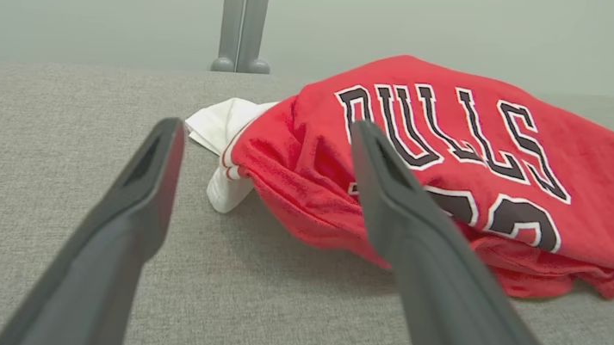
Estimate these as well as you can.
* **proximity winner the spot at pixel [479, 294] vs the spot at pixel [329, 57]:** spot at pixel [479, 294]
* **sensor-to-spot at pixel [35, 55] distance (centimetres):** 62.3
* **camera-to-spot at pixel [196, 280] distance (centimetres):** 22.2
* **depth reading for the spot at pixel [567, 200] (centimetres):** 26.8
